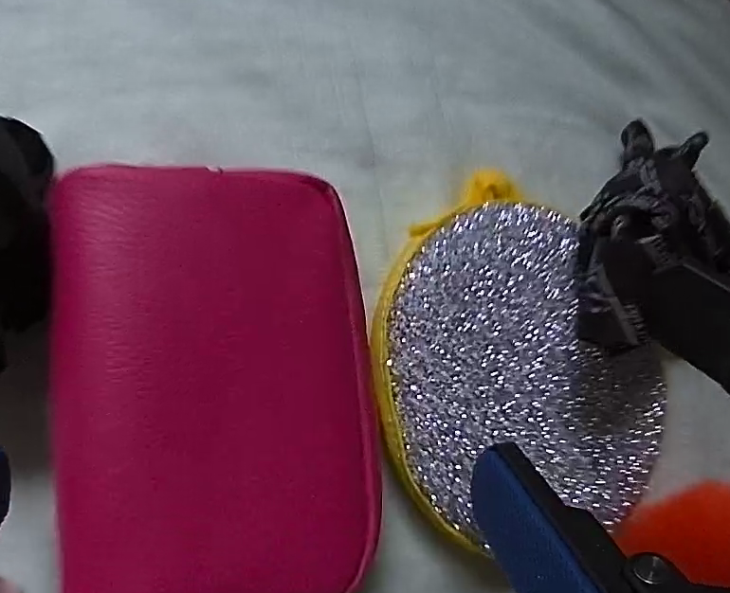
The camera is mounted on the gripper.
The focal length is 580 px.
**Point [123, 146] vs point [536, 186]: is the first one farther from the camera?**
No.

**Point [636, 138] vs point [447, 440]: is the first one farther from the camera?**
Yes.

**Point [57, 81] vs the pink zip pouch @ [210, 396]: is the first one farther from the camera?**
Yes.

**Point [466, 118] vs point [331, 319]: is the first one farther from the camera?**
Yes.

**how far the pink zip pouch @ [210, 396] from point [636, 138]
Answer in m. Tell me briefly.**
~0.170 m

